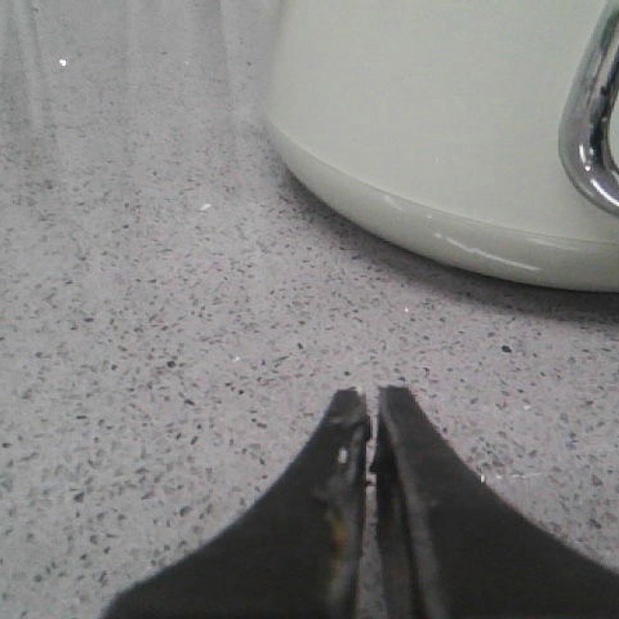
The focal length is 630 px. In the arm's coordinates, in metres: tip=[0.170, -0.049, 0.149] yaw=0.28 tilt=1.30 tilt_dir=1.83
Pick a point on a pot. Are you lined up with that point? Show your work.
Pot: at (473, 129)
Spot straight below the gripper: (345, 586)
Offset right in the picture ≈ 0.027 m
Offset up in the picture ≈ 0.101 m
Picture right, in the arm's axes = (cos(yaw), sin(yaw)) = (cos(0.28), sin(0.28)) = (0.961, 0.276)
Picture up, in the arm's axes = (-sin(yaw), cos(yaw)) = (-0.276, 0.961)
Move = offset right * picture right + offset up * picture up = 0.027 * (0.961, 0.276) + 0.101 * (-0.276, 0.961) = (-0.002, 0.105) m
New position = tip + move = (0.170, -0.049) + (-0.002, 0.105) = (0.168, 0.056) m
Length of the move = sqrt((-0.002)^2 + 0.105^2) = 0.105 m
Lined up (within 0.02 m)? 0.105 >= 0.02, so no
